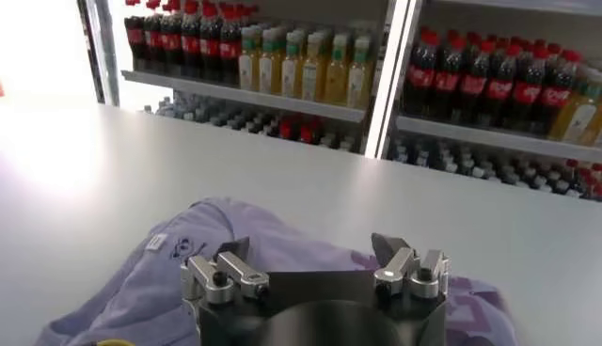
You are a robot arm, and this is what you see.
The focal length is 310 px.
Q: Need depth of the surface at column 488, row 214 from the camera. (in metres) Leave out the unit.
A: 0.36
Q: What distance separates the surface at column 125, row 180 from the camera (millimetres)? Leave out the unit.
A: 338
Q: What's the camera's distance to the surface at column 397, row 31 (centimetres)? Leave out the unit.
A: 76
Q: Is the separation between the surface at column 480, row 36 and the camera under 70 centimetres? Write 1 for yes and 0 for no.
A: 0
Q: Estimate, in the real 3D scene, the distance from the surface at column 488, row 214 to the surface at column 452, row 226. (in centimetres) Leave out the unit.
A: 6
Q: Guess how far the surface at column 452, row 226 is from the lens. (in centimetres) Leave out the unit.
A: 33
